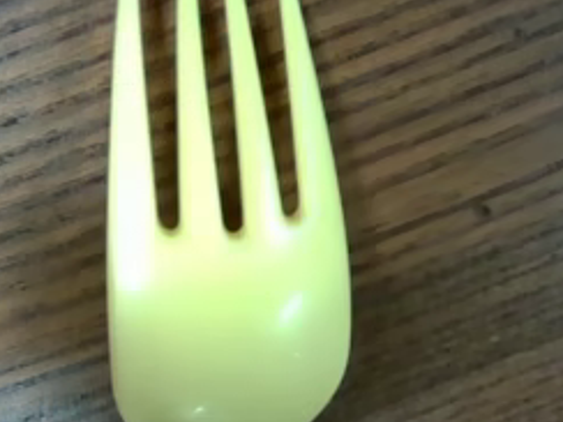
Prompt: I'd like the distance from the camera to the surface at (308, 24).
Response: 7.7 centimeters

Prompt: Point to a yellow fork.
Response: (229, 284)

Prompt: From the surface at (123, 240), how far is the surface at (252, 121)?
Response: 1.9 centimeters

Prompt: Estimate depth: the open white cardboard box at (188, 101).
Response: No open white cardboard box in view, so I can't say.

